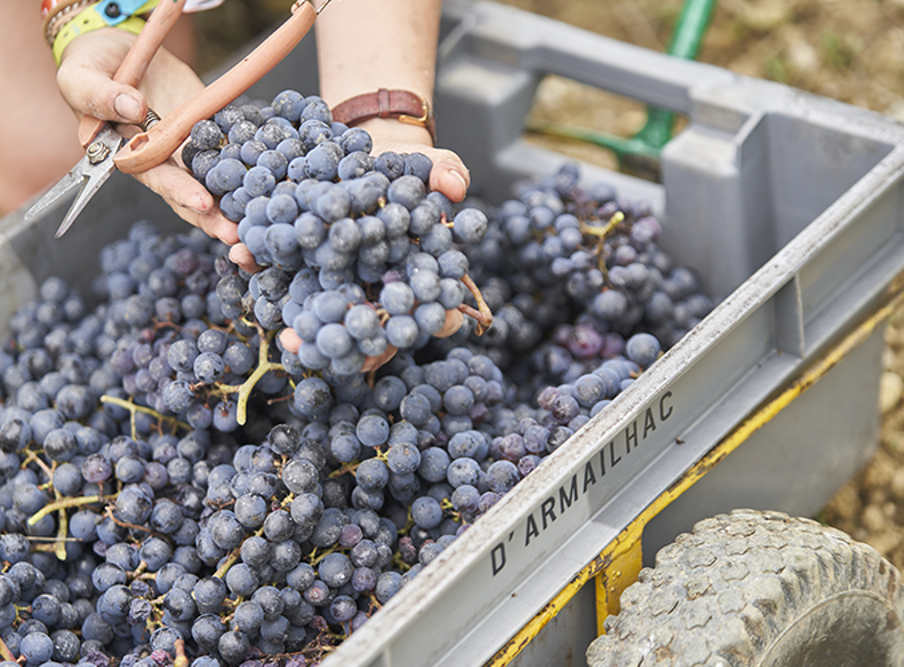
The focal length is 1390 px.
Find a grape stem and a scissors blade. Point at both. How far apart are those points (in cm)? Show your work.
Grape stem: at (254, 376), depth ≈ 69.9 cm
Scissors blade: at (94, 175), depth ≈ 72.2 cm
Offset in the image plane ≈ 13.5 cm
Depth offset = 72.2 − 69.9 = 2.3 cm
Distance = √(offset in the image plane² + depth offset²) = √(13.5² + 2.3²) = 13.7 cm
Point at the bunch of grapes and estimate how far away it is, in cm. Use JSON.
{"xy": [335, 232], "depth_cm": 62.5}
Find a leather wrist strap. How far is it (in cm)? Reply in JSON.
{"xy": [387, 110], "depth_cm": 75.3}
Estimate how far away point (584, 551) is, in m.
0.661
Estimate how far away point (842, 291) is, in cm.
77.5
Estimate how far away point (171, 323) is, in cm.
77.4
